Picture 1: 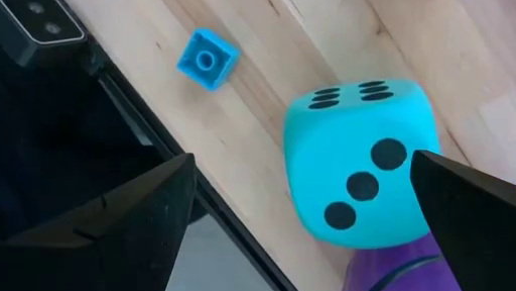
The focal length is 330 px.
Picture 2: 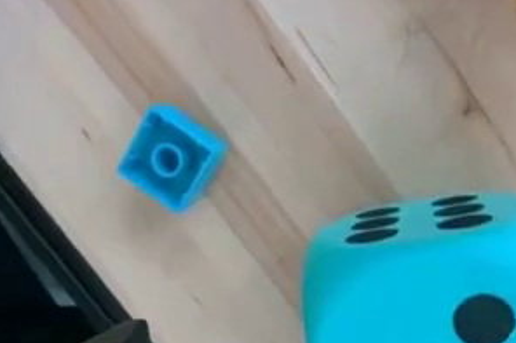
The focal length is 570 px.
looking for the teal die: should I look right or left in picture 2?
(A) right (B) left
A
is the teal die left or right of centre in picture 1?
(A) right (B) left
A
